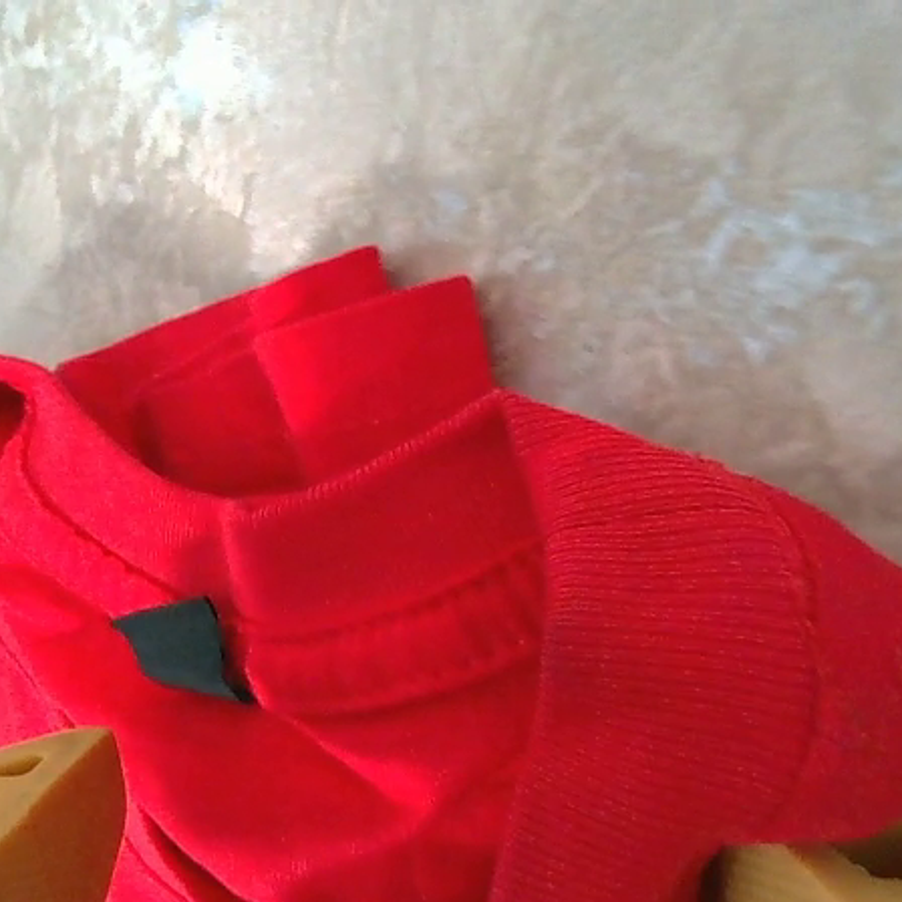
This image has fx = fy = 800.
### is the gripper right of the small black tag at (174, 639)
yes

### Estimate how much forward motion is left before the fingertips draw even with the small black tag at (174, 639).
0.8 inches

